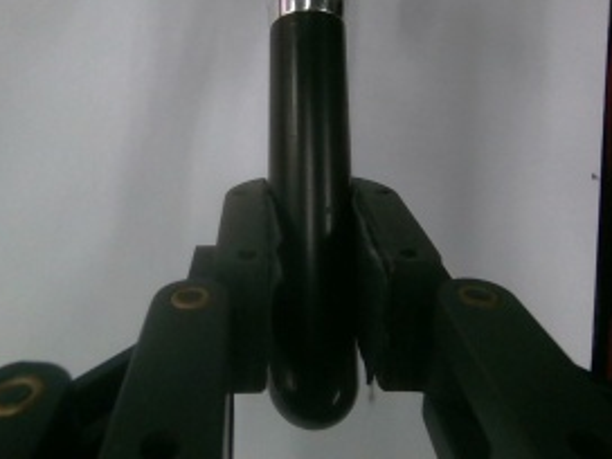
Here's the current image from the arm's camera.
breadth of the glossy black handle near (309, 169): 1.4 centimeters.
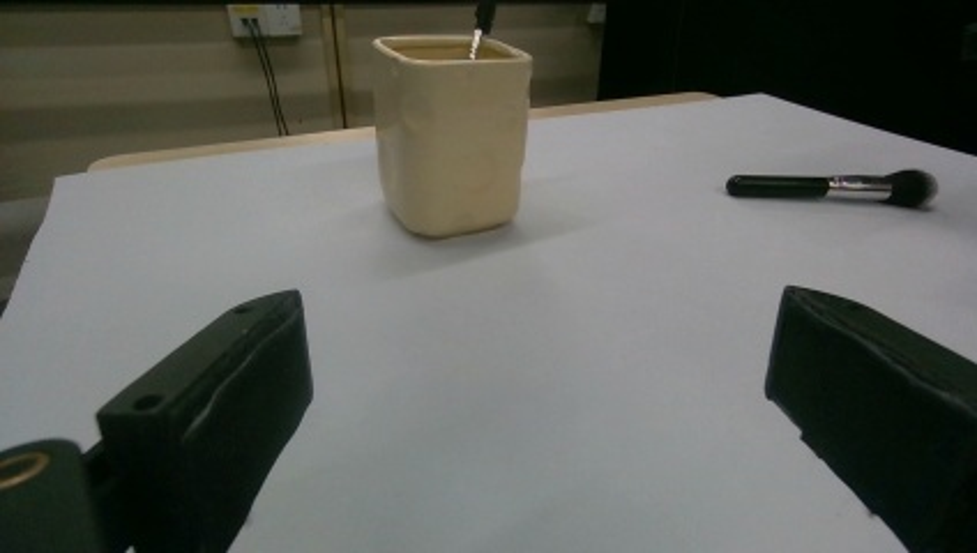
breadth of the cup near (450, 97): 9.3 centimeters.
